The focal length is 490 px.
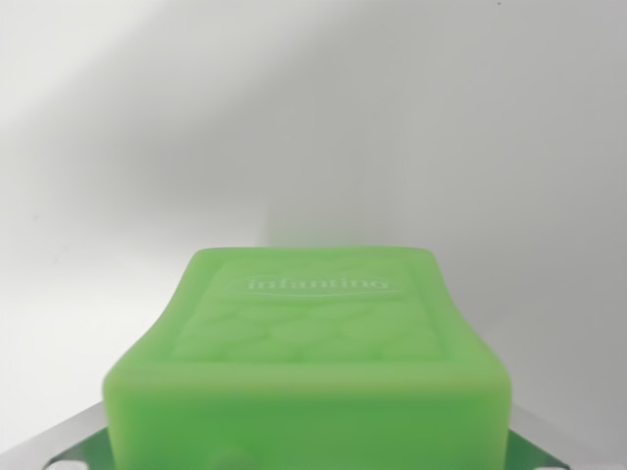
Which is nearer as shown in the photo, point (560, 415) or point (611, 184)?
point (611, 184)

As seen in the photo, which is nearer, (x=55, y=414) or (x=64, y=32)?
(x=64, y=32)

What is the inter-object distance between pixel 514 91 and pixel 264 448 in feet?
0.33

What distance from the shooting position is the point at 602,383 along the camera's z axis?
14.7cm

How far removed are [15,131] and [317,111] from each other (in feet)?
0.26

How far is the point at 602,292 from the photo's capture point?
0.454ft

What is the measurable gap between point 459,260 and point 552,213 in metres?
0.03

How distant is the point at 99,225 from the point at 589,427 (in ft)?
0.51

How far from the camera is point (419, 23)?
0.12 m

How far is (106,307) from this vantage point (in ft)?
0.47

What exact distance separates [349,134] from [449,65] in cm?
2.9

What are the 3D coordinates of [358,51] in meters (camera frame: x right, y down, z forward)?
(0.009, -0.045, 0.121)

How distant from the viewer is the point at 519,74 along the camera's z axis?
0.401 ft

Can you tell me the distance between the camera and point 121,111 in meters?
0.13

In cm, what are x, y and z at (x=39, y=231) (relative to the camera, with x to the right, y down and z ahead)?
(-7.7, -0.1, 13.6)

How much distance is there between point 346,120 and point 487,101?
3.5cm

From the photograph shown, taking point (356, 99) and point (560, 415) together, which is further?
point (560, 415)

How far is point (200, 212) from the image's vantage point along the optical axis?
0.13 m

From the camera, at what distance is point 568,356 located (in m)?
0.14

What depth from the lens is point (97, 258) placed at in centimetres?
13.8

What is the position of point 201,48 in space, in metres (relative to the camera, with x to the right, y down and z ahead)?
(-0.029, -0.046, 0.122)
